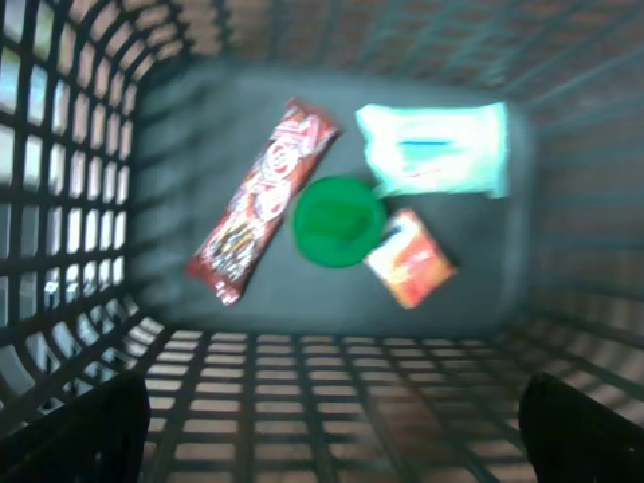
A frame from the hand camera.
Q1. Need the left-right offset of the red packet at (223, 262) wrt the fingertips. Report lengths in cm. No need to be exact. Just the number. Use signs: + is right.
A1. -9

Q2. How much left-right adjustment before the fingers are lined up with the orange packet at (407, 262)? Report lengths in cm. No need to be exact. Just the number. Positive means right.
A2. +6

